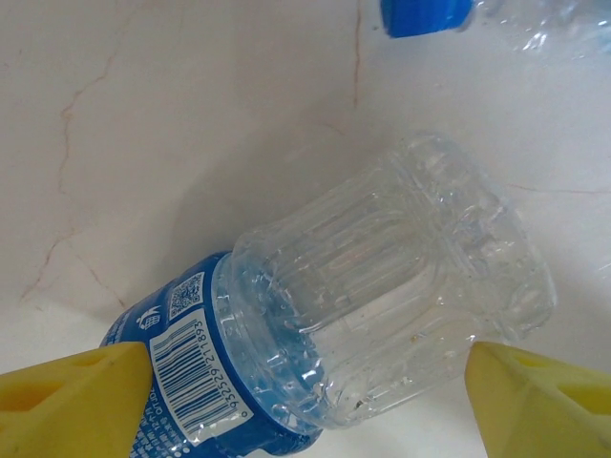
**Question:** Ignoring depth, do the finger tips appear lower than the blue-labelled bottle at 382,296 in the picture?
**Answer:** Yes.

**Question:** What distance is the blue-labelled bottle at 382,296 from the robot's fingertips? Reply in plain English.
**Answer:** It's 5.4 centimetres.

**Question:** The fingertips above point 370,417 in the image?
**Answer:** Yes.

